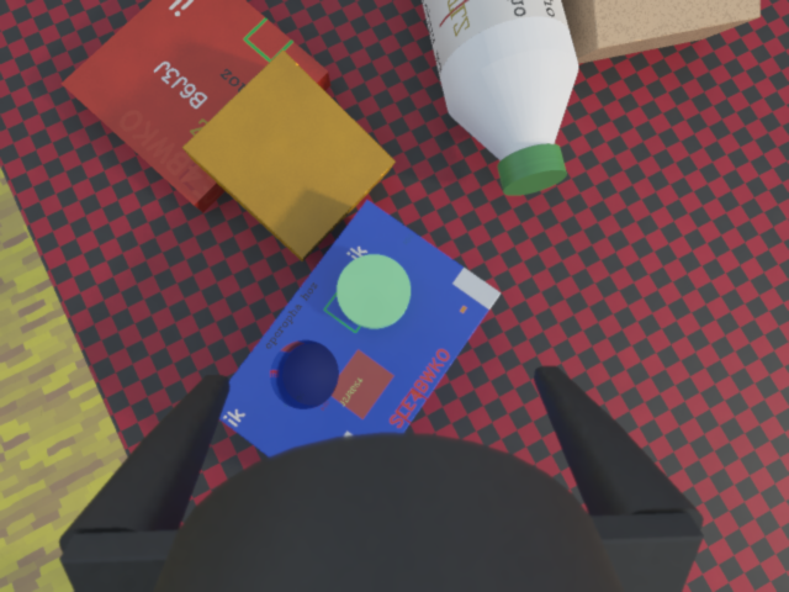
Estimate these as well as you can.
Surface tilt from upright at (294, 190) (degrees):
77
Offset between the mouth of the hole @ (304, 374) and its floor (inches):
1
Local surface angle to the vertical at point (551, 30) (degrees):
64
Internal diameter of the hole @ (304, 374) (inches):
1
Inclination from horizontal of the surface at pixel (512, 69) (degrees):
34
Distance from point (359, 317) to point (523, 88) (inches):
5
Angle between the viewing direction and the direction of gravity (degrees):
8
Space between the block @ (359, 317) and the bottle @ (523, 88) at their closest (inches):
2
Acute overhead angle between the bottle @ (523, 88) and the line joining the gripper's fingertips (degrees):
80
